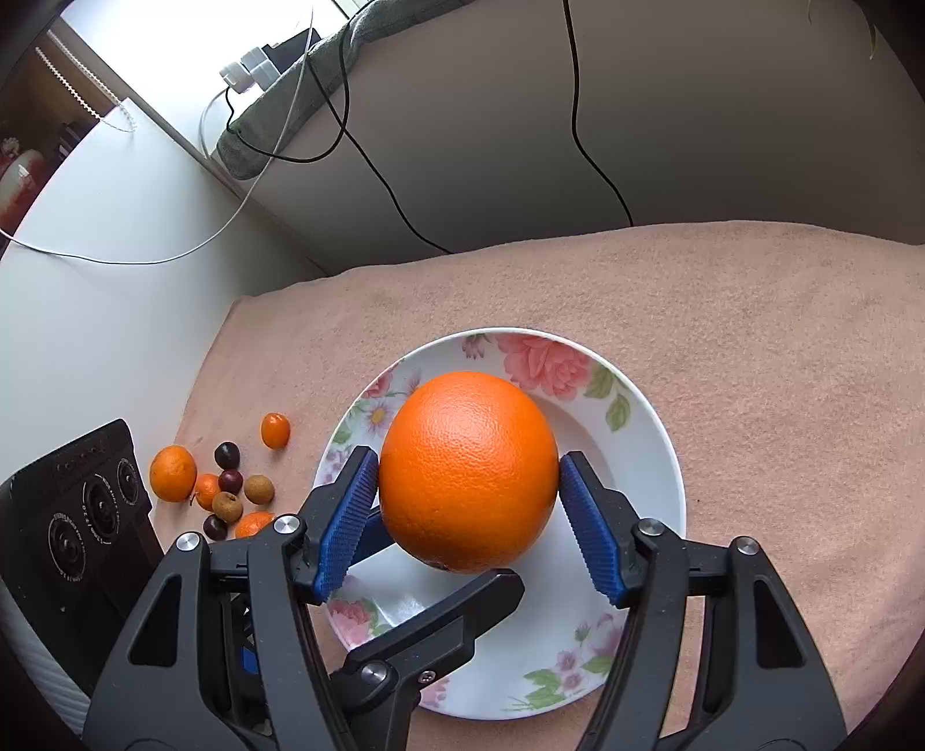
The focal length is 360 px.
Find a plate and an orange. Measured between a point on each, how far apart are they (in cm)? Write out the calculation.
Plate: pixel (654, 439), depth ≈ 11.3 cm
Orange: pixel (469, 468), depth ≈ 9.9 cm
Offset in the image plane ≈ 6.7 cm
Depth offset = 11.3 − 9.9 = 1.4 cm
Total distance = √(offset in the image plane² + depth offset²) = √(6.7² + 1.4²) = 6.8 cm
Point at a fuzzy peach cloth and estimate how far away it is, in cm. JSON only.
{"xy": [752, 324], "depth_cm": 13.4}
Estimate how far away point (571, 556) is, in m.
0.128
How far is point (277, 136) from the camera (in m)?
0.317
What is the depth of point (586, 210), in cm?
33.1
